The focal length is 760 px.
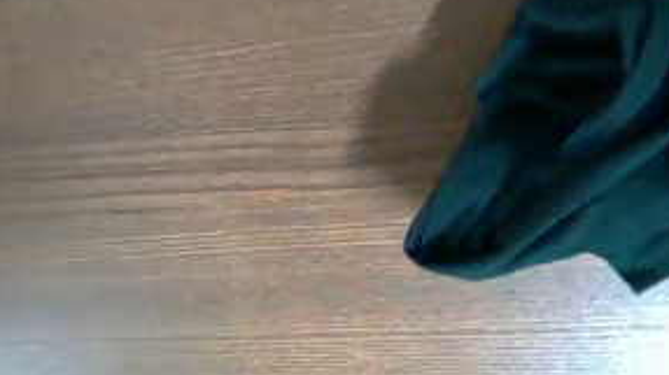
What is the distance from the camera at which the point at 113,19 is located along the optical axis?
34.8cm

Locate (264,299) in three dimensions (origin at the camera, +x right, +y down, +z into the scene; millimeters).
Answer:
(-35, 54, 369)

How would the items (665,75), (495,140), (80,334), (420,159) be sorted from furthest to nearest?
(80,334) > (420,159) > (495,140) > (665,75)

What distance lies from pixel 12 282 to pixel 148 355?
8.3 centimetres

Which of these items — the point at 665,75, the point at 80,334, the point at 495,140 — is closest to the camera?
the point at 665,75

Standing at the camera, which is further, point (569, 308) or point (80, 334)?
point (80, 334)

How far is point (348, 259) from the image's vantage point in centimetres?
36.0

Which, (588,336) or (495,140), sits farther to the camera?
(588,336)

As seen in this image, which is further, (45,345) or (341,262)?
(45,345)

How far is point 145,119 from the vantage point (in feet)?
1.17

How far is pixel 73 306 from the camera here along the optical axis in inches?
15.08

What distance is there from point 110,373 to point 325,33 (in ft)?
0.68

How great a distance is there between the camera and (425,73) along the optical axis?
1.111 ft

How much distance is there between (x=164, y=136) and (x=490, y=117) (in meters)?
0.15

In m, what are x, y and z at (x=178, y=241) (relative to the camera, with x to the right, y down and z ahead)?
(-0.078, 0.026, 0.368)

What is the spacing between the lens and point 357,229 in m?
0.36

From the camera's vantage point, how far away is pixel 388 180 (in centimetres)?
35.1

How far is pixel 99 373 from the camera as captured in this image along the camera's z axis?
1.277 feet

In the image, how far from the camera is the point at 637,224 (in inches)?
11.94

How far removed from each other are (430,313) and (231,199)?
0.346ft

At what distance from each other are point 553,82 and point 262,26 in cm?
12.8

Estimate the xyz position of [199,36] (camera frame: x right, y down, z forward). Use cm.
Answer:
(-6.3, -7.1, 34.6)

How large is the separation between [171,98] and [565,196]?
180 mm
